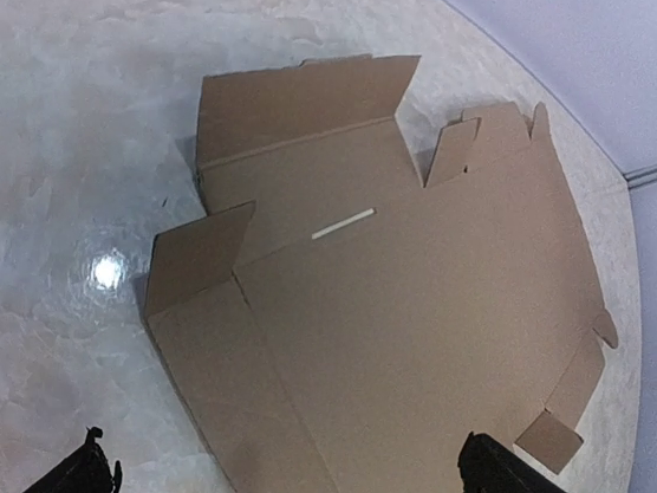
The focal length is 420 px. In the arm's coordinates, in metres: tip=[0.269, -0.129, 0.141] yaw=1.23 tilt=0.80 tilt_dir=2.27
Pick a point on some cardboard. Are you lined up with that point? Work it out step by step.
Cardboard: pixel (356, 315)
Spot straight below the gripper: (169, 404)
Offset right in the picture ≈ 0.123 m
Offset up in the picture ≈ 0.051 m
Picture right, in the arm's axes = (cos(yaw), sin(yaw)) = (cos(1.23), sin(1.23)) = (0.334, 0.942)
Picture up, in the arm's axes = (-sin(yaw), cos(yaw)) = (-0.942, 0.334)
Move = offset right * picture right + offset up * picture up = 0.123 * (0.334, 0.942) + 0.051 * (-0.942, 0.334) = (-0.007, 0.133) m
Target = tip + move = (0.269, -0.129) + (-0.007, 0.133) = (0.262, 0.004) m
Distance to move = sqrt((-0.007)^2 + 0.133^2) = 0.133 m
Lined up (within 0.02 m)? 0.133 >= 0.02, so no
